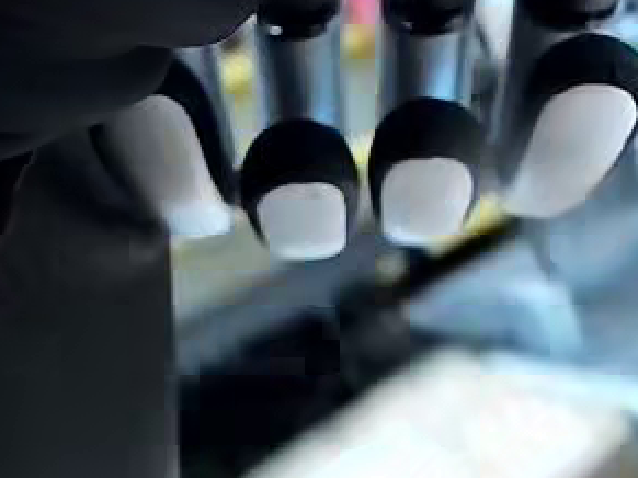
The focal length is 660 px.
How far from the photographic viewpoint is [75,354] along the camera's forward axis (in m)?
0.087

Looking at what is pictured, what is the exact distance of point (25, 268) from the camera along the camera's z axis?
0.084m

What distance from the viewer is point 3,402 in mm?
75

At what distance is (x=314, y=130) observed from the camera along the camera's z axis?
119mm

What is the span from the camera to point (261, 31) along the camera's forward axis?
0.360 feet

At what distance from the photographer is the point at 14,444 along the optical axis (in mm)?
74

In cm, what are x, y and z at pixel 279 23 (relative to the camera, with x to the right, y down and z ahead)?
(-0.6, -3.5, 10.7)

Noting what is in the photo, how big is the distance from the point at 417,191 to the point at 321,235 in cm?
2.0

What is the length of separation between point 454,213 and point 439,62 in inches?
1.12

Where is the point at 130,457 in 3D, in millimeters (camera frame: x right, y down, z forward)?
(-25, 29, 89)

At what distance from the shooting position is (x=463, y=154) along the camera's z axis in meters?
0.119

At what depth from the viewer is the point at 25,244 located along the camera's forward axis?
8.5 cm

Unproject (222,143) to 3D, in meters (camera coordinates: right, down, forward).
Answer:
(-0.016, -0.016, 0.113)

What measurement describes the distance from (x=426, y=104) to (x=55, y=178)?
6.6 centimetres

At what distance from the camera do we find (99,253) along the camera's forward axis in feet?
0.319
